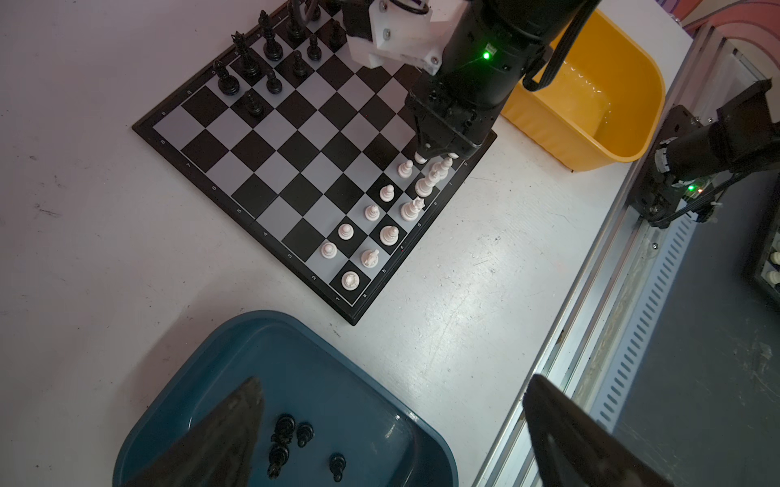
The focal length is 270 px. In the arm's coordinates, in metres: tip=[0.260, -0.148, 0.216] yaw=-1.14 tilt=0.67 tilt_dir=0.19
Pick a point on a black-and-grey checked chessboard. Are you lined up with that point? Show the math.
Black-and-grey checked chessboard: at (293, 168)
Where the gripper would land if lowered straight down: (352, 326)
Offset right in the picture ≈ -0.067 m
Offset up in the picture ≈ 0.156 m
Picture right, in the arm's axes = (cos(yaw), sin(yaw)) = (cos(-1.14), sin(-1.14)) = (0.418, -0.909)
Picture up, in the arm's axes = (-sin(yaw), cos(yaw)) = (0.909, 0.418)
Move = offset right × picture right + offset up × picture up = -0.067 × (0.418, -0.909) + 0.156 × (0.909, 0.418) = (0.114, 0.126) m
Target = tip + move = (0.260, -0.148) + (0.114, 0.126) = (0.374, -0.022) m
Distance to move = √(0.114² + 0.126²) = 0.170 m
Lined up (within 0.02 m)? 0.170 ≥ 0.02, so no
